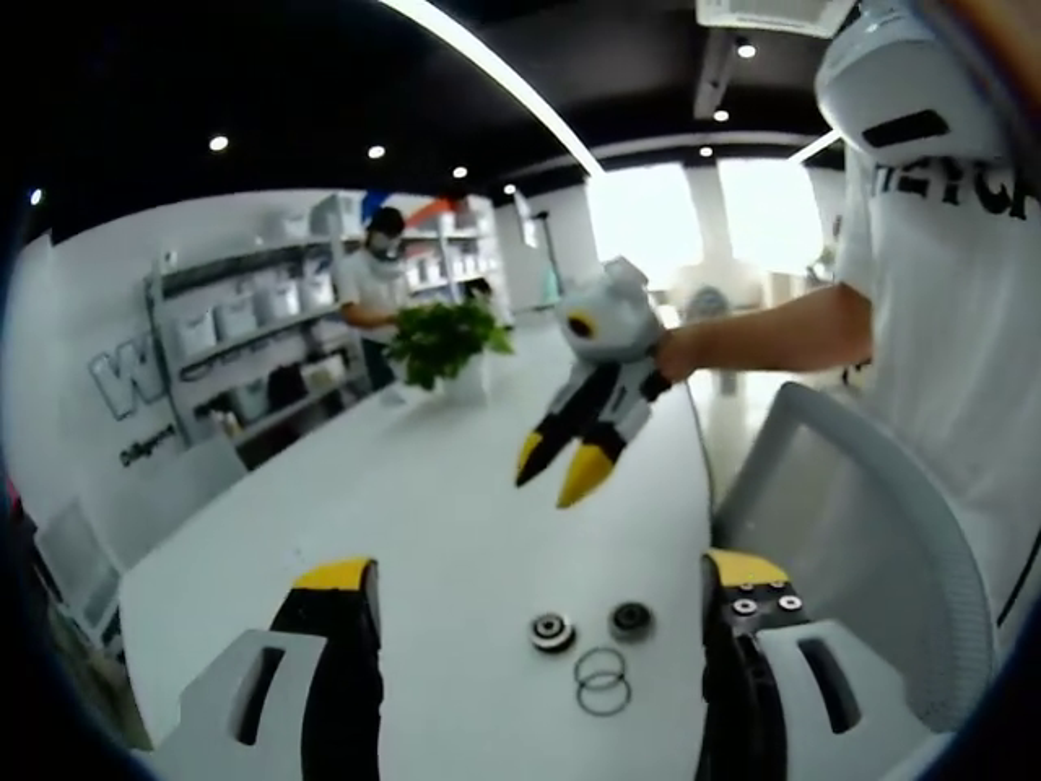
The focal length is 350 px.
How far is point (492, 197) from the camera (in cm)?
490.4
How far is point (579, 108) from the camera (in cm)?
295.9
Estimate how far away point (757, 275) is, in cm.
406.4
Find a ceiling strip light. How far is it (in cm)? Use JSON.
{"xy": [544, 113], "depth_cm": 229.2}
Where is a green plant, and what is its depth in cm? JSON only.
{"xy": [439, 337], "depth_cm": 87.8}
